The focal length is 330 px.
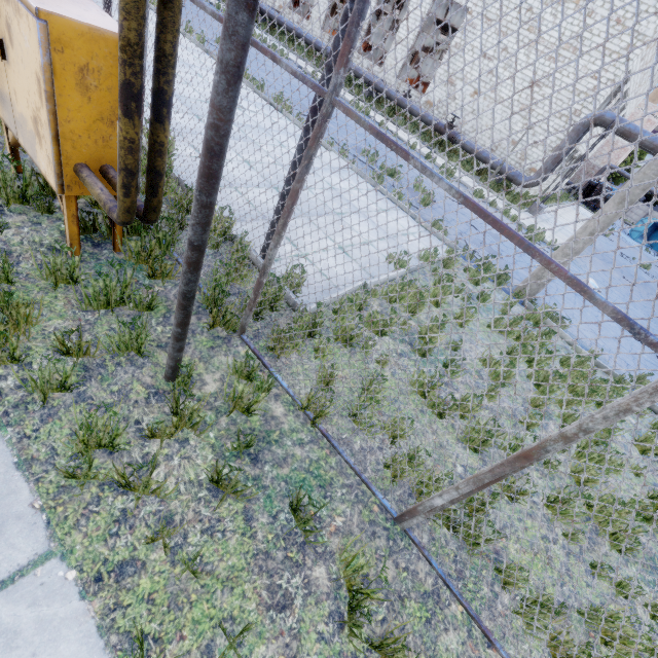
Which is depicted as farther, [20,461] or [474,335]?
[474,335]

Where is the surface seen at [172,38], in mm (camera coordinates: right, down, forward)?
(-933, -1728, 1957)

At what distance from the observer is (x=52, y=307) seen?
3.00m

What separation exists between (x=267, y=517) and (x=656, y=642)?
4.14 metres

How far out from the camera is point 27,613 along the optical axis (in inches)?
69.7

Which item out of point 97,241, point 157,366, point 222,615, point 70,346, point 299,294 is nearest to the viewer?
point 222,615

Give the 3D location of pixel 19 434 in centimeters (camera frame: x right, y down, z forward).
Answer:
(-214, 73, 227)

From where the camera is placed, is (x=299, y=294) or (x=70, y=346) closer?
(x=70, y=346)

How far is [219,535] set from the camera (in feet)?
7.75

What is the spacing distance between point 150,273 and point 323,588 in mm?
3397

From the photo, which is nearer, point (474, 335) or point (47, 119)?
point (47, 119)

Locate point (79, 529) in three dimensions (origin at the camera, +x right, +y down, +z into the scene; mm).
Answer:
(-1573, 1268, 2076)

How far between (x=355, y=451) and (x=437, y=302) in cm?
370

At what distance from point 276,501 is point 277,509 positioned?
62mm

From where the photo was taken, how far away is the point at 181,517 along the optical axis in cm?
234

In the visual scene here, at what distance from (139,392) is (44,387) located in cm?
62

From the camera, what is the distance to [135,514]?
2242 millimetres

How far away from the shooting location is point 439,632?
8.30ft

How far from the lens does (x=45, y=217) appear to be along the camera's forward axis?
3688 millimetres

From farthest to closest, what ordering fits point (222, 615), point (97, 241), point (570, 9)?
point (570, 9), point (97, 241), point (222, 615)

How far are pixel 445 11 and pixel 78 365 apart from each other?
52.6 m

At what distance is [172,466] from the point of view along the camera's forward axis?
254cm

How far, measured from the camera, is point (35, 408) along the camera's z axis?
95.1 inches
